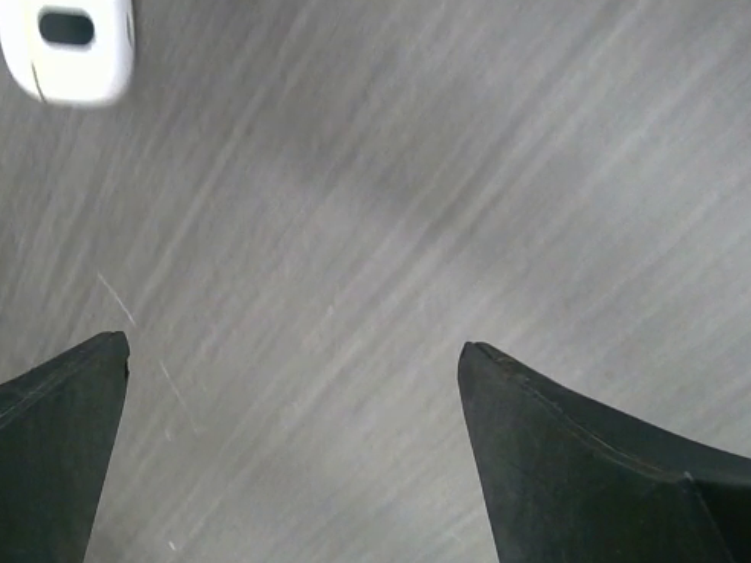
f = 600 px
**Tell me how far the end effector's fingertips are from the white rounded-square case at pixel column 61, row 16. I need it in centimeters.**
I'd put it at 13.3 cm.

